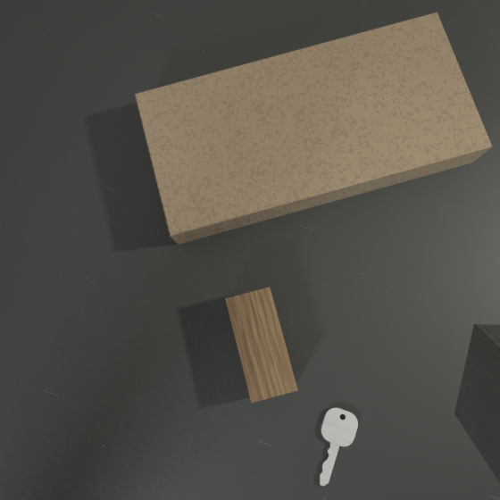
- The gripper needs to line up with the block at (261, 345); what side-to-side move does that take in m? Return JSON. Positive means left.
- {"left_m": -0.023}
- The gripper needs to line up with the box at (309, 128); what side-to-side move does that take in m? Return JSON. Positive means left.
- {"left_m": -0.059}
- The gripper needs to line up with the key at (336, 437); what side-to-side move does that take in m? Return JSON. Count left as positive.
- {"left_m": -0.074}
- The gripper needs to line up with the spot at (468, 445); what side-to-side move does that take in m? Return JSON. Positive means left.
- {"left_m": -0.163}
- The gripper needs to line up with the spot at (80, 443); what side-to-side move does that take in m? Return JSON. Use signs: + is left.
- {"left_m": 0.104}
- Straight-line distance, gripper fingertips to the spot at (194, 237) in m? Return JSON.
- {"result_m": 0.244}
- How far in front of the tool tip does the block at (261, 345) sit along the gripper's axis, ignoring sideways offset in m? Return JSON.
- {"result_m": 0.179}
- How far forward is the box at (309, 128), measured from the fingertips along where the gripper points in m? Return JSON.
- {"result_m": 0.250}
